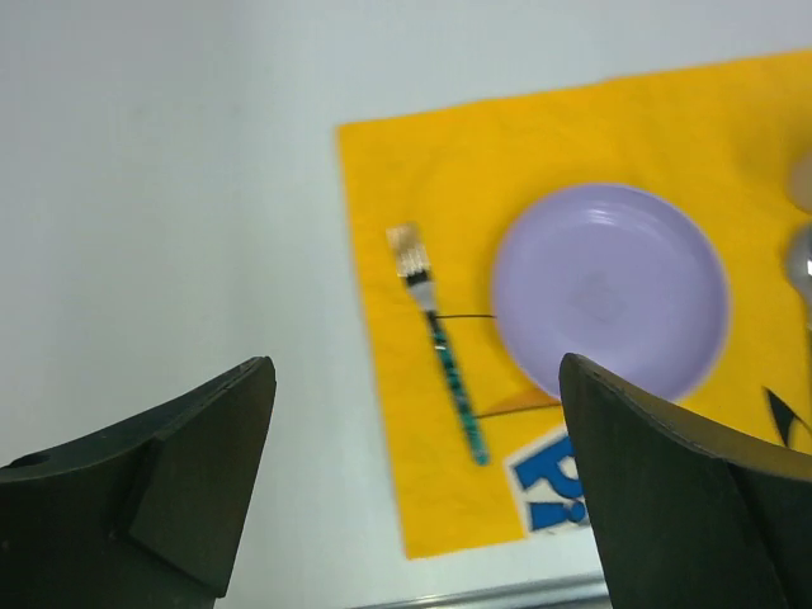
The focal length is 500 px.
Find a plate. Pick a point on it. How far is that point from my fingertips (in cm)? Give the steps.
Where the fingertips would meet: pixel (415, 369), depth ≈ 14.9 cm
Plate: pixel (609, 289), depth ≈ 43.6 cm
Ahead = object depth - fingertip depth = 43.6 - 14.9 = 28.7 cm
Right of the fingertips ≈ 17.3 cm
Down from the fingertips ≈ -3.3 cm
Straight-line distance = sqrt(ahead^2 + right^2 + down^2) = sqrt(28.7^2 + 17.3^2 + (-3.3)^2) = 33.7 cm
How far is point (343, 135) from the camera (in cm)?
46.6
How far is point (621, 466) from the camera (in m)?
0.104
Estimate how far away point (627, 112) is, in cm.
46.9
